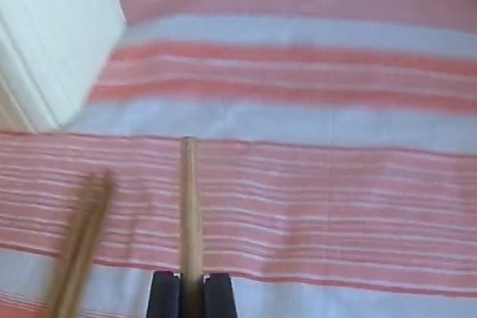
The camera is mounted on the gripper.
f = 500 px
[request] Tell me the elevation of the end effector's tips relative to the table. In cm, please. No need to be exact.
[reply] ~10 cm.
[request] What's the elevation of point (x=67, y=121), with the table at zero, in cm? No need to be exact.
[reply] ~0 cm.
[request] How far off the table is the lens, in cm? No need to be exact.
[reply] ~22 cm.
